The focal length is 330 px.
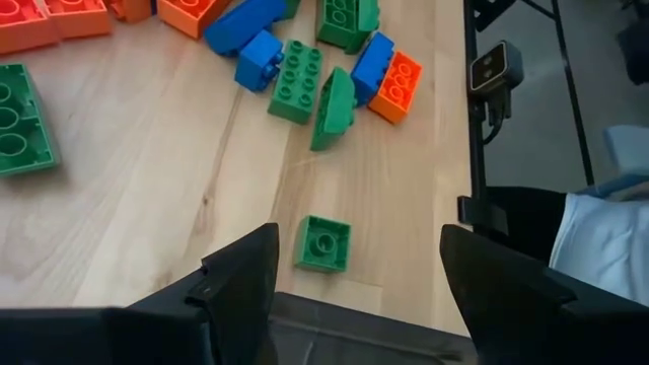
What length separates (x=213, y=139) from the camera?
238mm

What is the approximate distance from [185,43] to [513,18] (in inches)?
94.41

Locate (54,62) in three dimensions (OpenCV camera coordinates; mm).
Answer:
(-178, -81, 213)

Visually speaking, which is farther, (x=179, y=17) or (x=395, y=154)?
(x=395, y=154)

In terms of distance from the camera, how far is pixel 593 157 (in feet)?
6.134

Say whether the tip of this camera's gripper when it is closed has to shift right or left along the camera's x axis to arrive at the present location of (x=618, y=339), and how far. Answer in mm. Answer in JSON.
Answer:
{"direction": "right", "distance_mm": 34}

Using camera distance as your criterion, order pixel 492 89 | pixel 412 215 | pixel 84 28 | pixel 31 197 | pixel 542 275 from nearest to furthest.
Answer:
pixel 542 275
pixel 31 197
pixel 84 28
pixel 412 215
pixel 492 89

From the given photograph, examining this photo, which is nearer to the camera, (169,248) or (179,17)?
(169,248)

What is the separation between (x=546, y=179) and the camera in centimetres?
160.5

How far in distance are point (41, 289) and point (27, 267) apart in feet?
0.046

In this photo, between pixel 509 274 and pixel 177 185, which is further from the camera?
pixel 177 185

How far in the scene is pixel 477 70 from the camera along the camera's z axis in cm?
36.2

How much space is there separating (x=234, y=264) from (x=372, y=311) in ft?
0.627

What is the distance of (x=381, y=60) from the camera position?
29.3 centimetres

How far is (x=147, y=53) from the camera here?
0.240 meters

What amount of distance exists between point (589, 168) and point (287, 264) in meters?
2.211

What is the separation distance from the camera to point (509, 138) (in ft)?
5.301

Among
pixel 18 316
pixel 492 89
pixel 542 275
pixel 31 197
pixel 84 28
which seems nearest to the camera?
pixel 18 316

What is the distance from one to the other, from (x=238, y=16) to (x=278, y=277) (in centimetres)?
19.6

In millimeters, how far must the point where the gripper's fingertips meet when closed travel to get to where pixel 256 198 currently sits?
140

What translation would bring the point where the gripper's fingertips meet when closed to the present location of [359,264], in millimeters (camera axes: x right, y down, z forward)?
(15, 40, 141)

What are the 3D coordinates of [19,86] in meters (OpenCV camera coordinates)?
(-0.173, -0.056, 0.183)

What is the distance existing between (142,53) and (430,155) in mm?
257

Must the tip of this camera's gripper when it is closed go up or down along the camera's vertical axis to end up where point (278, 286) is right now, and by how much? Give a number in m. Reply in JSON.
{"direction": "down", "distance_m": 0.049}

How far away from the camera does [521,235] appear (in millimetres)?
665

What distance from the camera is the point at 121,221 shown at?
0.647ft

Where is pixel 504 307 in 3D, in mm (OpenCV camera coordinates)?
(41, 28, 75)
